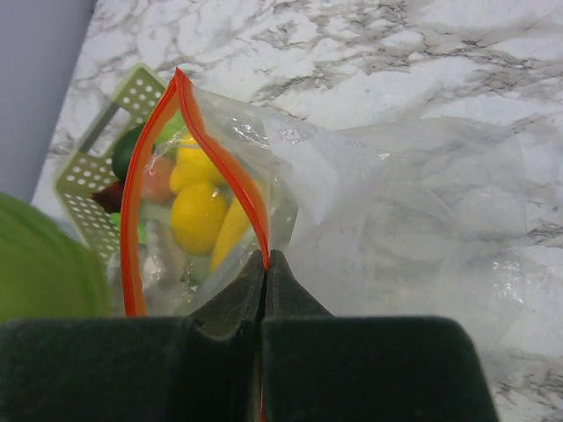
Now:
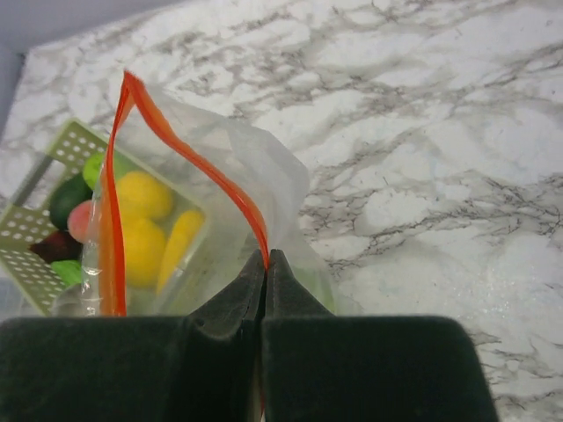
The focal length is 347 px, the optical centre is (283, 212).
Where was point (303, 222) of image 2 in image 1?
[380, 211]
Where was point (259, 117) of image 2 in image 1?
[342, 81]
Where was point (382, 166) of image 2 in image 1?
[487, 158]
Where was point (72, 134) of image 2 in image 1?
[139, 82]
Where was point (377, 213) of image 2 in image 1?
[473, 213]
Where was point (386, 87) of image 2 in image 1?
[509, 58]
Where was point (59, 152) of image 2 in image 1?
[125, 100]
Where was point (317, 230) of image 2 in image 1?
[395, 223]
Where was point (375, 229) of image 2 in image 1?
[467, 232]
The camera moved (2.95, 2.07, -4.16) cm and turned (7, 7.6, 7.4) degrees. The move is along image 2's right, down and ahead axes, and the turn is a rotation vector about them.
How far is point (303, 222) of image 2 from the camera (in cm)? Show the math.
Same point in image 1: (380, 211)
Lens distortion: small
With the camera's turn undone = (380, 211) rotated by (-7, -7.6, -7.4) degrees = (334, 244)
Disparity in x = 334 - 303 = 31 px
Pixels from centre = 334 - 283 = 51 px
Depth = (focal length · move right - pixels from centre · move ahead) / disparity = (347 · 2.95 - 51 · (-4.16)) / 31 = (1023.65 - (-212.16)) / 31 = 1235.81 / 31 = 39.9 cm
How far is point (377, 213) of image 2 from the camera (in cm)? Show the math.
Same point in image 1: (473, 213)
Lens distortion: small
With the camera's turn undone = (473, 213) rotated by (-7, -7.6, -7.4) degrees = (419, 234)
Disparity in x = 419 - 377 = 42 px
Pixels from centre = 419 - 283 = 136 px
Depth = (focal length · move right - pixels from centre · move ahead) / disparity = (347 · 2.95 - 136 · (-4.16)) / 42 = (1023.65 - (-565.76)) / 42 = 1589.41 / 42 = 37.8 cm
